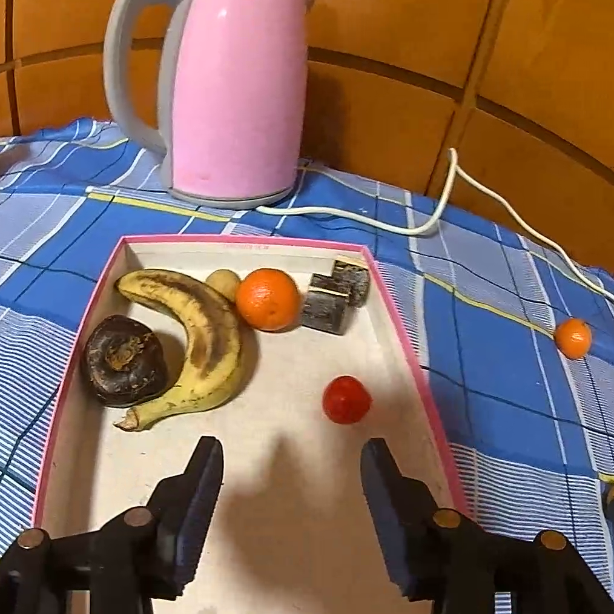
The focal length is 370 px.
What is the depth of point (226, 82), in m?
0.24
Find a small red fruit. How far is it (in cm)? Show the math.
Location: (346, 399)
Edges: (327, 417), (364, 385)
Size in pixels = √((364 - 327)² + (417 - 385)²) = 49 px
Physical size ≈ 2.5 cm
Depth = focal length × physical size / size in pixels = 370 × 2.5 / 49 = 18.9 cm
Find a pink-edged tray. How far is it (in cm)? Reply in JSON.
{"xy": [384, 355], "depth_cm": 23.6}
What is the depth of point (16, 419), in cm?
16.8
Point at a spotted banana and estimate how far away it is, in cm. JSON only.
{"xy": [203, 344], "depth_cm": 19.7}
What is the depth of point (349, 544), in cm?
15.8
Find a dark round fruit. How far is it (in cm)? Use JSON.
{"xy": [124, 369], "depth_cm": 17.7}
